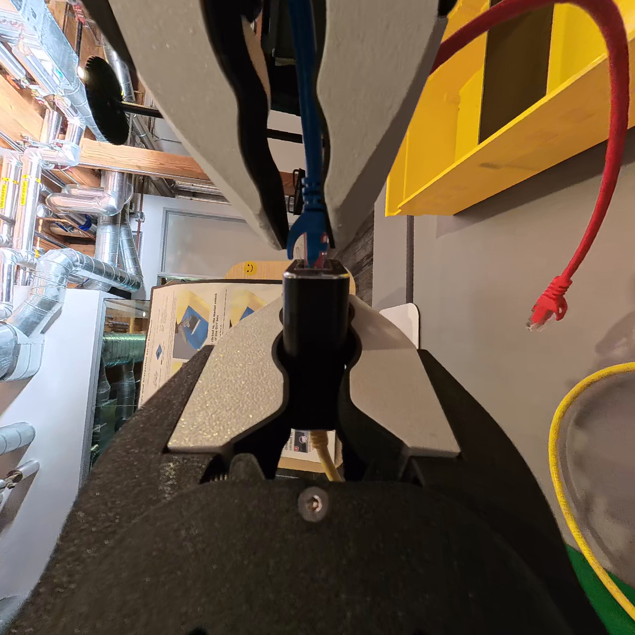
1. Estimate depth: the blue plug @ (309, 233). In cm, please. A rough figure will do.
Looks like 9 cm.
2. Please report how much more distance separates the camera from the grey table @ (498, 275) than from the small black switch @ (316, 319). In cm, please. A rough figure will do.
Approximately 23 cm.
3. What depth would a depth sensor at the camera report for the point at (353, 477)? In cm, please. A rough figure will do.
Around 8 cm.
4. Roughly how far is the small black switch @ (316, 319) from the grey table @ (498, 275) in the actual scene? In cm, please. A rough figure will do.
32 cm or so.
